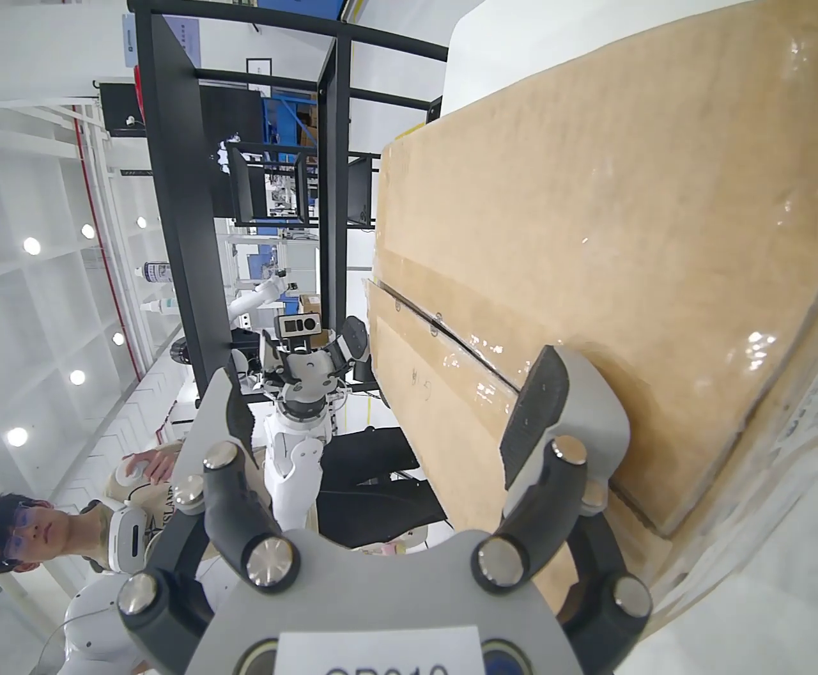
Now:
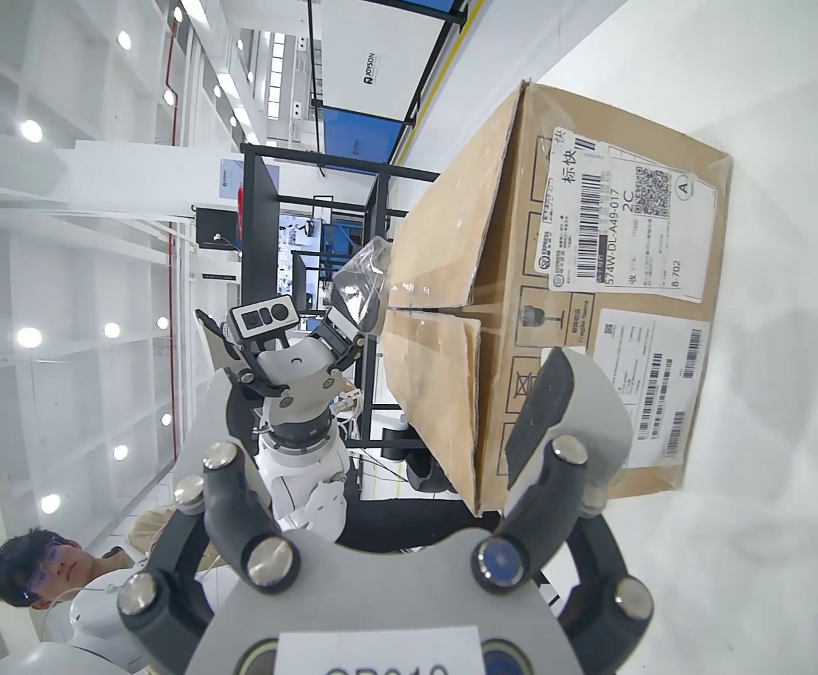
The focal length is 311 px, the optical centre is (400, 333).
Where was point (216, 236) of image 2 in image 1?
[129, 120]
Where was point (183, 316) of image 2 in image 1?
[109, 220]
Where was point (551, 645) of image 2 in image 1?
on the gripper
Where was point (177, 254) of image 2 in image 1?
[88, 143]
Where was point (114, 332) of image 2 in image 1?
[35, 248]
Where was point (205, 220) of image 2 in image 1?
[112, 100]
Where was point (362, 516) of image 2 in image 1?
[341, 453]
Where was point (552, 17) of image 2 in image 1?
out of view
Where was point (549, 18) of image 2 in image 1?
out of view
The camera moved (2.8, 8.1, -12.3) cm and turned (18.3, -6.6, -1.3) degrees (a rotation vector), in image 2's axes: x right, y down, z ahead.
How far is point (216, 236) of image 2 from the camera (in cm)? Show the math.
Same point in image 1: (129, 120)
Lens distortion: too large to triangulate
Estimated depth ≈ 382.4 cm
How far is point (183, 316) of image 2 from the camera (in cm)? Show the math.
Same point in image 1: (109, 220)
Lens distortion: too large to triangulate
Estimated depth ≈ 497.9 cm
